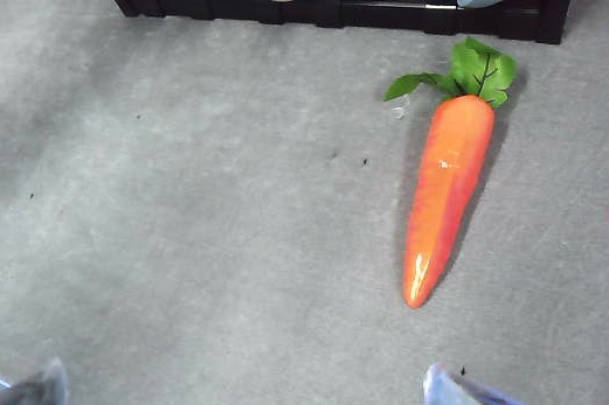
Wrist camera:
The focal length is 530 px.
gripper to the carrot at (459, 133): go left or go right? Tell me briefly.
Right, that's it.

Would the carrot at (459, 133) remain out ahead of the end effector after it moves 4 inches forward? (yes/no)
yes

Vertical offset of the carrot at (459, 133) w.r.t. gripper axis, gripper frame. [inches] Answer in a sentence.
I'd say 1.5 inches up.

